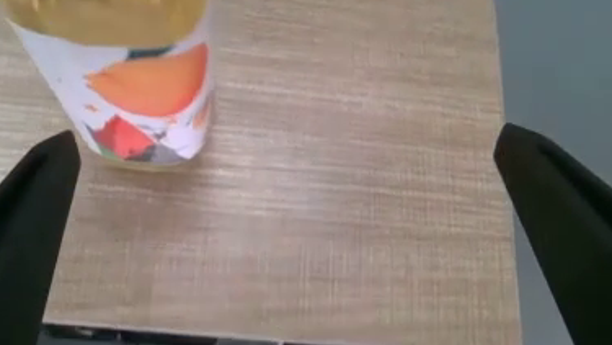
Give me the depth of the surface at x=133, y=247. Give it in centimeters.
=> About 25.0 centimeters.
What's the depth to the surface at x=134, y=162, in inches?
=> The camera is 9.7 inches from the surface at x=134, y=162.
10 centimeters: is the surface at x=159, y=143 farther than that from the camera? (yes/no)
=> Yes.
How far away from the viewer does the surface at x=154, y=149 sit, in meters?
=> It's roughly 0.227 meters from the lens.
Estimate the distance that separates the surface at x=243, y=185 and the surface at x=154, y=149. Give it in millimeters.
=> roughly 58 millimeters
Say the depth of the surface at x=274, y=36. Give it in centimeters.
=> Close to 29.6 centimeters.
